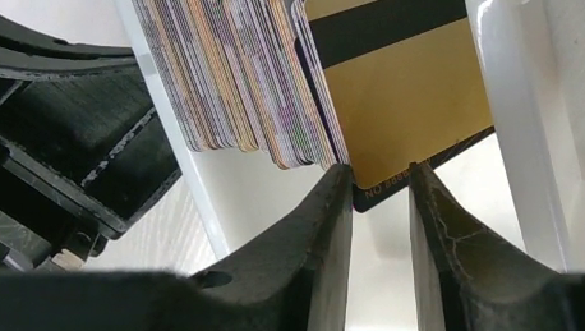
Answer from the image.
So how far away from us is the spot at pixel (379, 239) in this picture?
=> 26.1cm or so.
So how far away from us is the spot at pixel (369, 289) in this picture?
=> 27.9cm or so.
So how far away from us is the spot at pixel (468, 182) in this picture?
=> 22.1cm or so.
